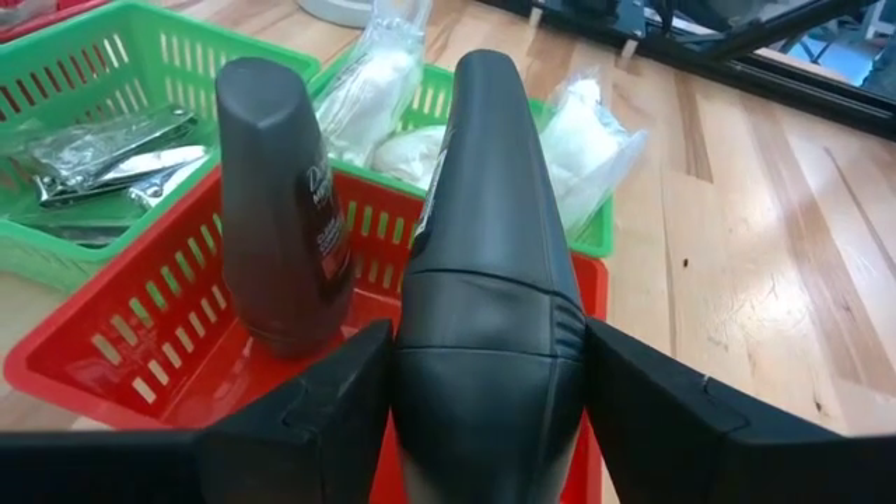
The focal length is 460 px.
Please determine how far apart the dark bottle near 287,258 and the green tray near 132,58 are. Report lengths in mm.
~200 millimetres

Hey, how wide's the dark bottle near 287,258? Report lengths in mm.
~32 millimetres

